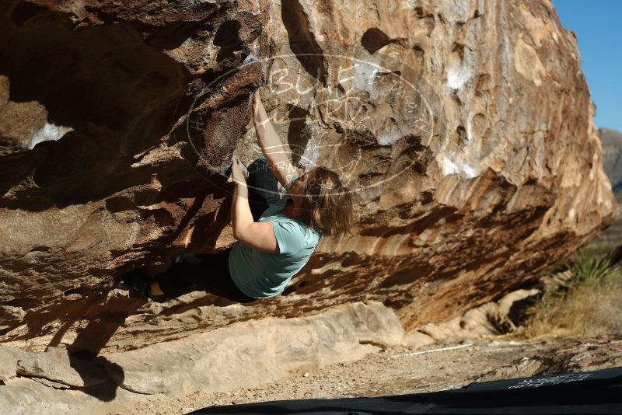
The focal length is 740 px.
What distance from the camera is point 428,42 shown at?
153 inches

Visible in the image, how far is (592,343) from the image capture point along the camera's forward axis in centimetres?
580

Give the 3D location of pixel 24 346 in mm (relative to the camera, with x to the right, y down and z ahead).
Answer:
(-1388, 676, 3566)

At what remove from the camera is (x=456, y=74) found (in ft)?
13.8

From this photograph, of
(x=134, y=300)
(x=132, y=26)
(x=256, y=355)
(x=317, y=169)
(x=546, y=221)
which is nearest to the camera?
(x=132, y=26)

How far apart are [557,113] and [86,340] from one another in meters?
3.68

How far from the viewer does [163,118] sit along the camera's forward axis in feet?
9.34

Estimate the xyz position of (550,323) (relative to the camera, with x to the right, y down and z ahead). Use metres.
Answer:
(2.30, 1.12, 7.07)

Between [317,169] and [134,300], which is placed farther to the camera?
[134,300]

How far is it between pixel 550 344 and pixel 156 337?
3463 mm

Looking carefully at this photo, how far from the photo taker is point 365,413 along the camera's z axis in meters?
3.12

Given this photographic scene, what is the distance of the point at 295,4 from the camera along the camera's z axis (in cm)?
327

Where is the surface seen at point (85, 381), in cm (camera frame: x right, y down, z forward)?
(-115, 89, 377)

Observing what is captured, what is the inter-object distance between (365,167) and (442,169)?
66cm

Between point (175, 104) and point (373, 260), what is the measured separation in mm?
2433

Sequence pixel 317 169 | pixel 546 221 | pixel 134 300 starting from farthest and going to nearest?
pixel 546 221, pixel 134 300, pixel 317 169

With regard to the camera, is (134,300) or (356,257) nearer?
(134,300)

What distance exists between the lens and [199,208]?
3.43 meters

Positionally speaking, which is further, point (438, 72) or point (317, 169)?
point (438, 72)

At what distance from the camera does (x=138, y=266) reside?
355 centimetres

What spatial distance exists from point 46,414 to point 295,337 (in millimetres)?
1909

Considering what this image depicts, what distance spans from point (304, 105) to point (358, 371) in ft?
7.68

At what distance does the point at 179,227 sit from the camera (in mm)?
3432
